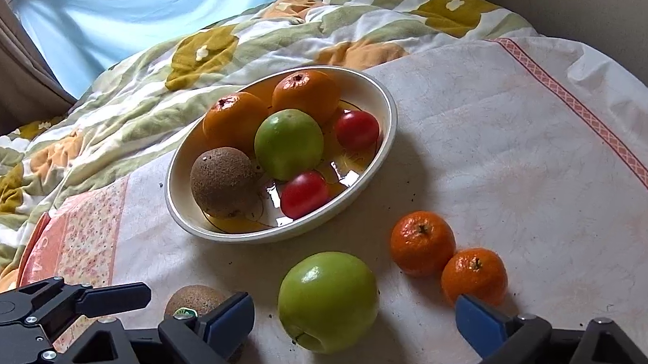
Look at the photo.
- Would turning the camera to the right make the stickered kiwi drift toward the edge of the frame?
a. yes
b. no
- a
- In a swap of the green apple and the stickered kiwi, is the stickered kiwi's trip across the image toward the right or left?
a. left
b. right
- b
